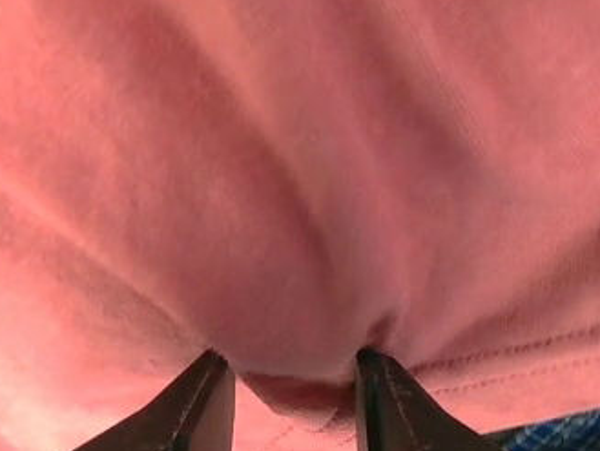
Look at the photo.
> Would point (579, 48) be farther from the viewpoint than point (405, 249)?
no
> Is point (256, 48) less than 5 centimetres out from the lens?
no
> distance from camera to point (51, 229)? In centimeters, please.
It's roughly 12.2 centimetres from the lens.
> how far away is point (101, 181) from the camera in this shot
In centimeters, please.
About 11.7 centimetres from the camera.
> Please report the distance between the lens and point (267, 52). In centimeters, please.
I'd estimate 10.7 centimetres.
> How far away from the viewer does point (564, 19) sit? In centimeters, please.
Roughly 10.7 centimetres from the viewpoint.
